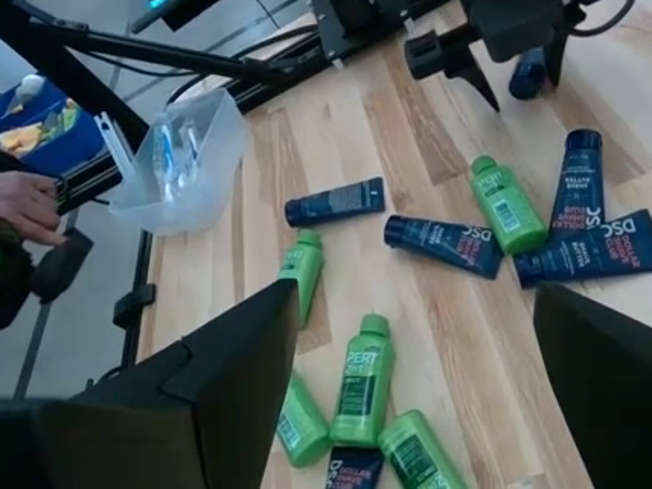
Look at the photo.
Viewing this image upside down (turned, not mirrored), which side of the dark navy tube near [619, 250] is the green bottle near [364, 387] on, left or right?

right

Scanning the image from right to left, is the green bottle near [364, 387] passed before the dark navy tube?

no

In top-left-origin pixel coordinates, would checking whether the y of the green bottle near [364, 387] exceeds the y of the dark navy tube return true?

yes

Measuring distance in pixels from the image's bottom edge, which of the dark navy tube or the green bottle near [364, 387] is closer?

the green bottle

